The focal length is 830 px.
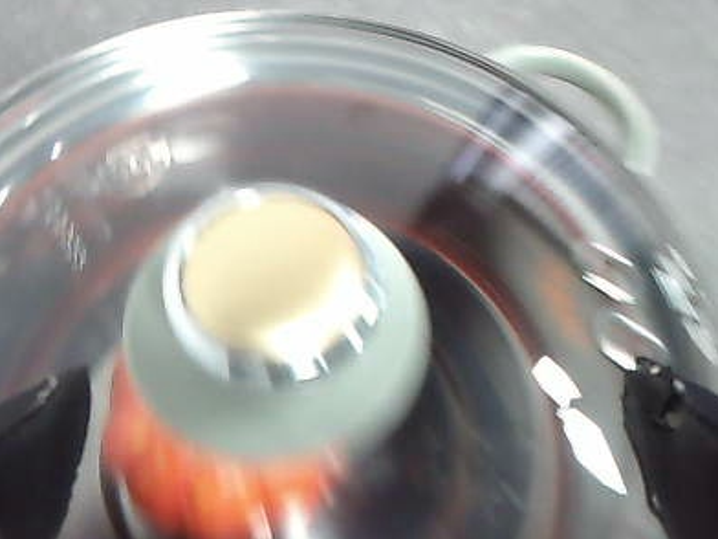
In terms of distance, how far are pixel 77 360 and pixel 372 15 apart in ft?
0.90

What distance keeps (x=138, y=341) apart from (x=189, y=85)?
105mm

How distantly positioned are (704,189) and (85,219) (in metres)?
0.31

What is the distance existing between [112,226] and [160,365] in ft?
0.32

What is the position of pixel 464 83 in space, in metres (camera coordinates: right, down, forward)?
(0.034, -0.060, 0.263)

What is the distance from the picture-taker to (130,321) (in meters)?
0.19

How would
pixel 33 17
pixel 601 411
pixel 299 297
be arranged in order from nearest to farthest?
1. pixel 299 297
2. pixel 601 411
3. pixel 33 17

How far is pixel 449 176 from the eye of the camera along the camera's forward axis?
0.880 ft

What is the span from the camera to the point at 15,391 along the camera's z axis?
0.25 meters

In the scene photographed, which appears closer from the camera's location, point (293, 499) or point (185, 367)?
point (185, 367)

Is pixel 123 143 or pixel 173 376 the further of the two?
pixel 123 143

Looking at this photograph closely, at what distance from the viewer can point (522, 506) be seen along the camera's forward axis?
0.848 feet

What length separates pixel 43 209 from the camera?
26.0 centimetres

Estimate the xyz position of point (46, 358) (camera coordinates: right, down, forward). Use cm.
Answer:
(-9.6, 2.7, 25.9)

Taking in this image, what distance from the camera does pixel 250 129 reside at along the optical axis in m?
0.27

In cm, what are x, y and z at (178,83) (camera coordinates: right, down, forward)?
(-5.7, -5.9, 26.0)

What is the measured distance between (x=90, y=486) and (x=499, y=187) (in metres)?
0.15

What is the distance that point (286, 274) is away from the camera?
177mm

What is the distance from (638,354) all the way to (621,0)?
29.4 cm

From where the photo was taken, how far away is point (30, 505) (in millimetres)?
113

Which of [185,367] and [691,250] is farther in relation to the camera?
[691,250]

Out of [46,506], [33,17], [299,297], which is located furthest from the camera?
[33,17]

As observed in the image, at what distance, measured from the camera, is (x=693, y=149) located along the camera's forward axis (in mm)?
430
